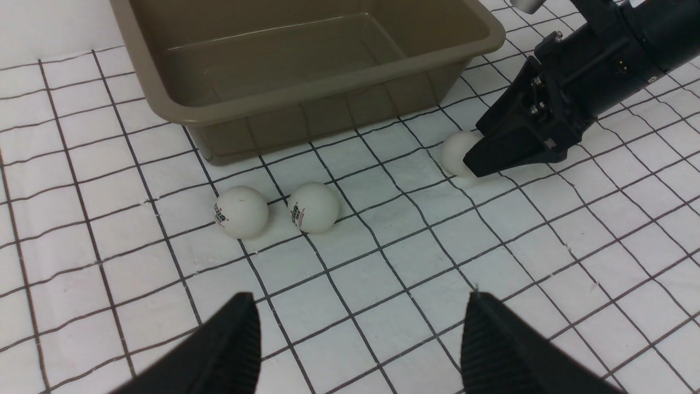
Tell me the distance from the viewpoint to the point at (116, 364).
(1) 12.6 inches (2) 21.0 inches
1
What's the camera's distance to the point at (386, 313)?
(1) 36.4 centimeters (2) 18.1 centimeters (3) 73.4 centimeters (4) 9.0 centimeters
1
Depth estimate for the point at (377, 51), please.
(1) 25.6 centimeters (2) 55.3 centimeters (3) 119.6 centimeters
2
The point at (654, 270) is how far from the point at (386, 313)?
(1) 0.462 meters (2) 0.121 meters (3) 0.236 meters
3
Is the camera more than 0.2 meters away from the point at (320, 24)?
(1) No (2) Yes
2
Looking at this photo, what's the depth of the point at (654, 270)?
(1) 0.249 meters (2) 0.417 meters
2
